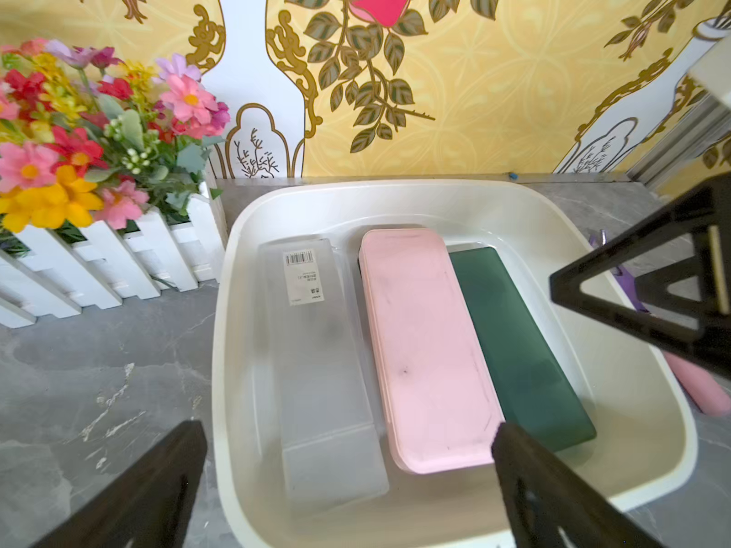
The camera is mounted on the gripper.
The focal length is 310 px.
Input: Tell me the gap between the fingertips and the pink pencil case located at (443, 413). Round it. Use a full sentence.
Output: Measured from the fingertips, the pink pencil case is 7 inches away.
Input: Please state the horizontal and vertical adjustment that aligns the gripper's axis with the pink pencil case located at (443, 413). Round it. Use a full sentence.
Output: To line the gripper up with the pink pencil case located at (443, 413) in its own frame, it should move 3 inches to the right and 4 inches down.
